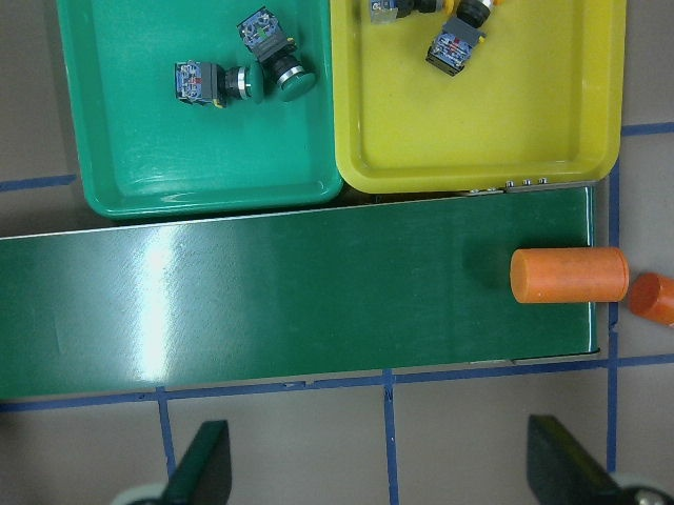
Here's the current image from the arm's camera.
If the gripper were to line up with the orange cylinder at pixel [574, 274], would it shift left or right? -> right
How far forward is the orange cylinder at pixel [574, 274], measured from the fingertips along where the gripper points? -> about 24.1 centimetres
